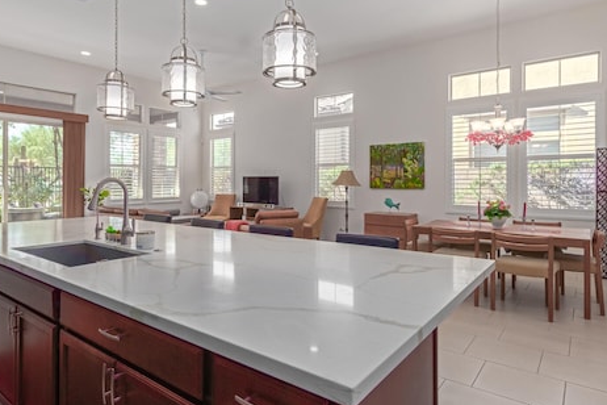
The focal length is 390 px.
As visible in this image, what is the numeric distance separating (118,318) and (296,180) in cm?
655

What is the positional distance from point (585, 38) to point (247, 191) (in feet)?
18.9

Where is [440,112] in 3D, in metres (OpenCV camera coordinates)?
(2.08, -1.39, 6.16)

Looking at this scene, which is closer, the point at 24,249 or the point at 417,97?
the point at 24,249

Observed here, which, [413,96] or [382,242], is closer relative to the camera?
[382,242]

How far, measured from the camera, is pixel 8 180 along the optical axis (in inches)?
240

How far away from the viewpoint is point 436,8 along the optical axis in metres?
4.97

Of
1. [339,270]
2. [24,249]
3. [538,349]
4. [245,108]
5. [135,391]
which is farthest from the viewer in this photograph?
[245,108]

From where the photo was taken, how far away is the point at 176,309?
1108 millimetres

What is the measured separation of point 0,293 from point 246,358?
65.3 inches

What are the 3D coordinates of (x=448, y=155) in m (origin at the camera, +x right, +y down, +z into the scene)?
(2.16, -0.71, 6.09)

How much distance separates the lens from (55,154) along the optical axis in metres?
6.68

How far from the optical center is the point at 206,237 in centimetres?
250

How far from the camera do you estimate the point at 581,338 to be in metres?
3.28

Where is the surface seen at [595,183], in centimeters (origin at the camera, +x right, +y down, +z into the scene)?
(364, -25, 523)

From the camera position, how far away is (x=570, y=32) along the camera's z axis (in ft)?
17.2

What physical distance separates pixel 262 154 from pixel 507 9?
4.82 meters

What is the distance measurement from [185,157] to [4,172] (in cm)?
356

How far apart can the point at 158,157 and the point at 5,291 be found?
6.89 m

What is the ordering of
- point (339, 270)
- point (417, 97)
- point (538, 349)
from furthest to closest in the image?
point (417, 97), point (538, 349), point (339, 270)

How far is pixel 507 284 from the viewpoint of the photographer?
4.98 meters

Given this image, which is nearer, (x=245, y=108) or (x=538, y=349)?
(x=538, y=349)

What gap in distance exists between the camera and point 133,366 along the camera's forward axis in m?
1.21
